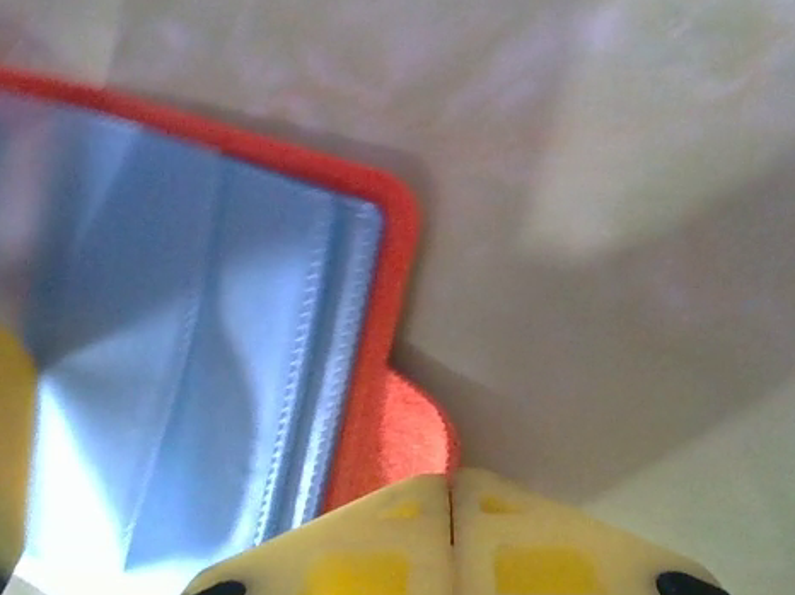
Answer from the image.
* **the card holder at 195,314 forward separation from the gripper tips along the gripper's axis:** 0.034 meters
* **the card holder at 195,314 horizontal offset from tool tip:** left: 0.046 meters
* **Image vertical correction to aim the gripper at the card holder at 195,314:** up
